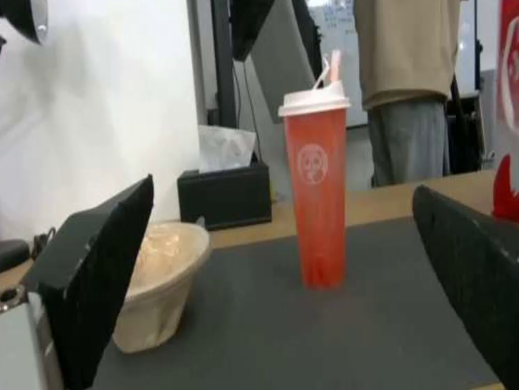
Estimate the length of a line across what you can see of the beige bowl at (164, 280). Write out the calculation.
Physical span ≈ 16.4 cm
Edge pixels: (140, 351), (184, 224)
Span in pixels = √((184 − 140)² + (351 − 224)²) = 134 px
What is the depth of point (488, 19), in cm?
304.0
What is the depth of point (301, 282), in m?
0.449
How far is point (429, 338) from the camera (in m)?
0.306
